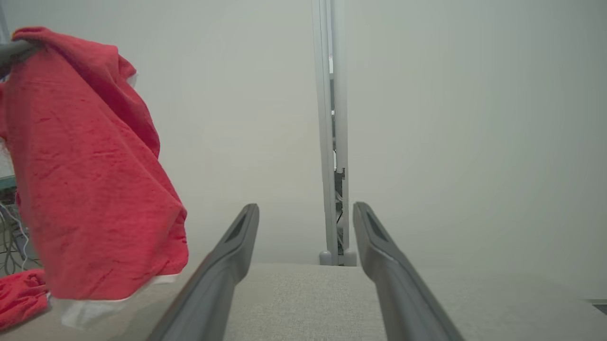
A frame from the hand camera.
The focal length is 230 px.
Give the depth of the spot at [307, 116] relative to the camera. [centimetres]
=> About 62.7 centimetres.
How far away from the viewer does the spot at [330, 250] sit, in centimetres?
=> About 70.6 centimetres.
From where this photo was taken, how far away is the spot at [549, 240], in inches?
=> About 23.0 inches.
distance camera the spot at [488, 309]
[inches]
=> About 11.3 inches.
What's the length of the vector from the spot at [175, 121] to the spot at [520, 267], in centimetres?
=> About 105.3 centimetres.
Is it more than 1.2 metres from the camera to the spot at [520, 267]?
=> Nope.
